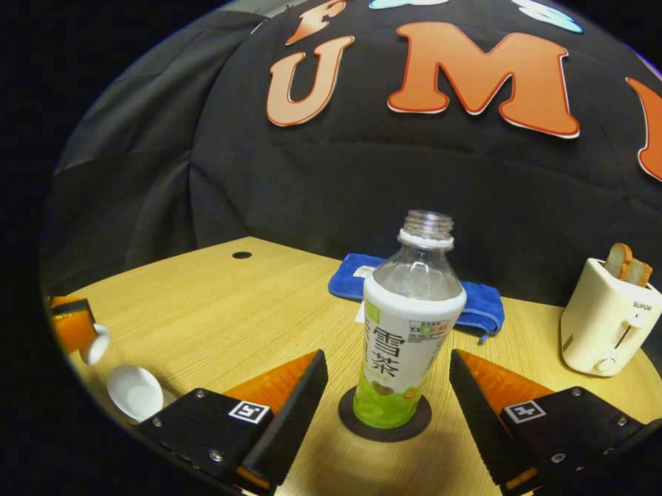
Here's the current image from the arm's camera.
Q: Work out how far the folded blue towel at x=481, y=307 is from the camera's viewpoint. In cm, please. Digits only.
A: 26.1
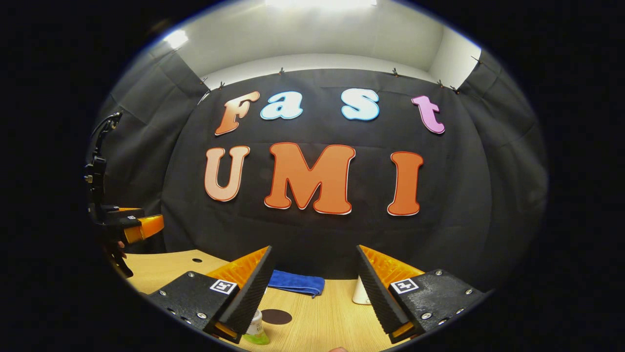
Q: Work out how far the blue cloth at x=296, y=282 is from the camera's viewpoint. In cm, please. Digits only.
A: 45.7
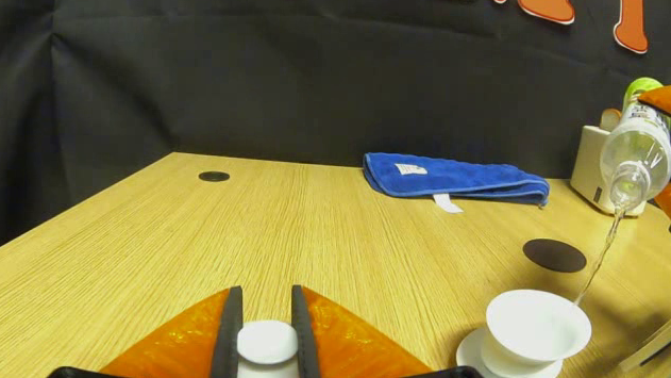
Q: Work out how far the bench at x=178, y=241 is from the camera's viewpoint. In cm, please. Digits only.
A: 34.2
